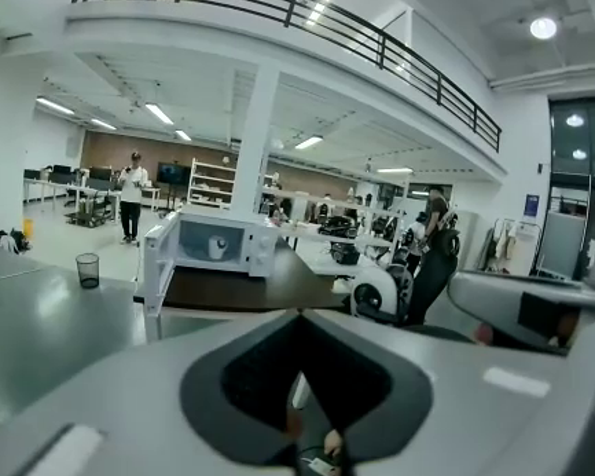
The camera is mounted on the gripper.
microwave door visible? Yes
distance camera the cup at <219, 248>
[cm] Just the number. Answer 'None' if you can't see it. 88.4
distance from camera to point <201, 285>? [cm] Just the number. 74.5
